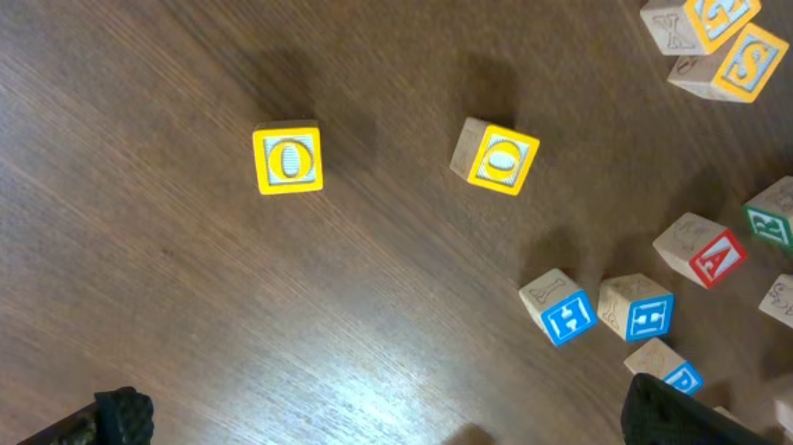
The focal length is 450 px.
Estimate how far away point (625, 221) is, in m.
0.29
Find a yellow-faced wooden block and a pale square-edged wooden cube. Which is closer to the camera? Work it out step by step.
Yellow-faced wooden block: pixel (726, 75), depth ~ 22.5 cm
Pale square-edged wooden cube: pixel (699, 248), depth ~ 27.0 cm
Comparison: 22.5 < 27.0
Closer: yellow-faced wooden block
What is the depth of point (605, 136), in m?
0.26
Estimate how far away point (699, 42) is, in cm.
21.7
